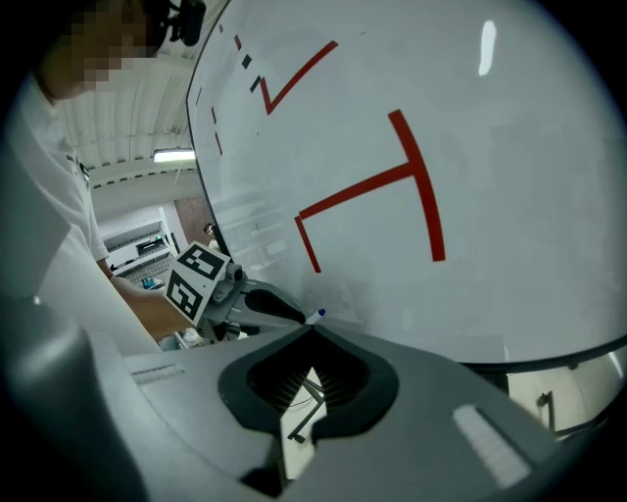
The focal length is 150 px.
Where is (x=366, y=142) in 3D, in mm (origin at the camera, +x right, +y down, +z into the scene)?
(43, -89, 102)

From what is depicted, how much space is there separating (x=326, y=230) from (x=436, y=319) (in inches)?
5.96

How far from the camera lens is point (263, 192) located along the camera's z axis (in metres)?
0.211

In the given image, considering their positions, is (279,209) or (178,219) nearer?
(279,209)

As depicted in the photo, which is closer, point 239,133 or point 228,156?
point 239,133

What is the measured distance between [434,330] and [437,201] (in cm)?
13.3

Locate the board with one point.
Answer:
[508, 256]

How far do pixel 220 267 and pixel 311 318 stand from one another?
14.5cm

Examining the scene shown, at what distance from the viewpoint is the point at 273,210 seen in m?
0.211

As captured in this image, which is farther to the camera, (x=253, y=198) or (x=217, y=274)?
(x=253, y=198)

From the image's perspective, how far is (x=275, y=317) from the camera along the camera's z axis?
0.188m

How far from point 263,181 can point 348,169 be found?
0.451ft

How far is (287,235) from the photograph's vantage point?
0.213 m

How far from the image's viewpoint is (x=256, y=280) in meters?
0.241

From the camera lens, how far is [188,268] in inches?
5.63

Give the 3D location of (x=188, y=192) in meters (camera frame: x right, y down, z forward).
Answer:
(-2.932, -1.345, 2.699)

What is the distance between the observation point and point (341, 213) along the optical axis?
5.71 inches

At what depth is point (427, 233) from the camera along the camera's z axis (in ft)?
0.332
